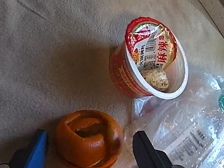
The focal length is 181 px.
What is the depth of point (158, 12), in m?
0.227
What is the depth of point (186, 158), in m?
0.149
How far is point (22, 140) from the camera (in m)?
0.122
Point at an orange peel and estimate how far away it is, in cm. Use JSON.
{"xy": [89, 146], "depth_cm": 11.0}
